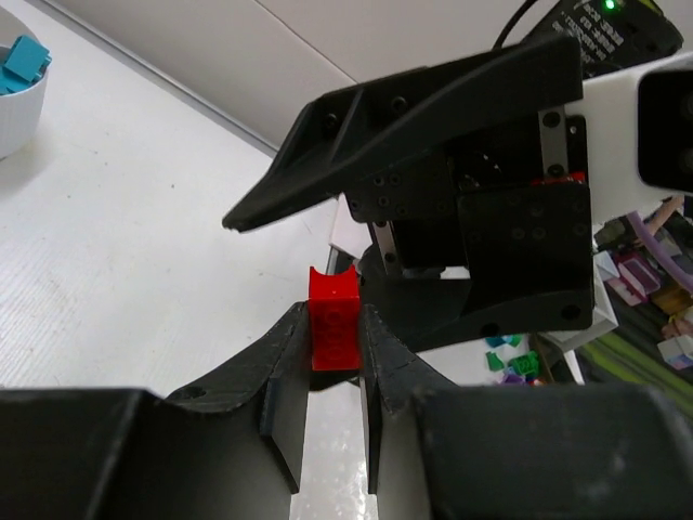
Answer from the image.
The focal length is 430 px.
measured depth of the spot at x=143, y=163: 50.3 centimeters
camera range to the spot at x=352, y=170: 13.3 centimeters
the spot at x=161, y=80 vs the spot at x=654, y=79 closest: The spot at x=654, y=79
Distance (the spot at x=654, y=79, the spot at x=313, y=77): 58.3 centimeters
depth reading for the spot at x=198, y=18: 61.1 centimeters
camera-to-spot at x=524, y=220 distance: 16.9 centimeters
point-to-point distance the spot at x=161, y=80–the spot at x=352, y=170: 61.2 centimeters
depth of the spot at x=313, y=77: 65.3 centimeters
